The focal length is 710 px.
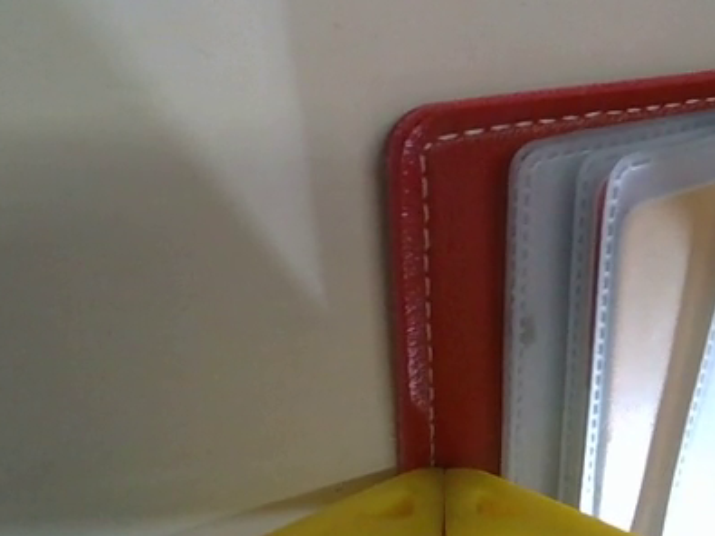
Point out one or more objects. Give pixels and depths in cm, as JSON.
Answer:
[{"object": "tan credit card", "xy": [667, 317], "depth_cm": 9.4}, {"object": "card holder", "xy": [460, 245], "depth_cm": 8.0}]

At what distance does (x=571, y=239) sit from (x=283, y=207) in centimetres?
3.5

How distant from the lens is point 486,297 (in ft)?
0.276

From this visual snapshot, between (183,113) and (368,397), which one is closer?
(183,113)

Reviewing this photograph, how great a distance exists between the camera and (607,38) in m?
0.079

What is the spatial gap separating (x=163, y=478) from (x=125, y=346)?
17mm

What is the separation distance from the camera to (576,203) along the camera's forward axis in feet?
0.266

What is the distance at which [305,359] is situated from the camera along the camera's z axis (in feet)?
0.268

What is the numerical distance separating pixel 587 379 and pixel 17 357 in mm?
66

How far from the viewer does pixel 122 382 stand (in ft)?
0.246

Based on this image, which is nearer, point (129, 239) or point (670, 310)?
point (129, 239)

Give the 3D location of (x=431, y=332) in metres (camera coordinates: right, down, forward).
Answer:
(0.009, 0.007, 0.083)

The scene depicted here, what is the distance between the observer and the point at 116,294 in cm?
7.1

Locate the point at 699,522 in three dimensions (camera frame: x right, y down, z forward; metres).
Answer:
(0.058, 0.043, 0.115)

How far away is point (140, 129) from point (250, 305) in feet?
0.070

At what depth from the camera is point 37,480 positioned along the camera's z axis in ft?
0.249

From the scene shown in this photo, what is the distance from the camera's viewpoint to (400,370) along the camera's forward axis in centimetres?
8.5
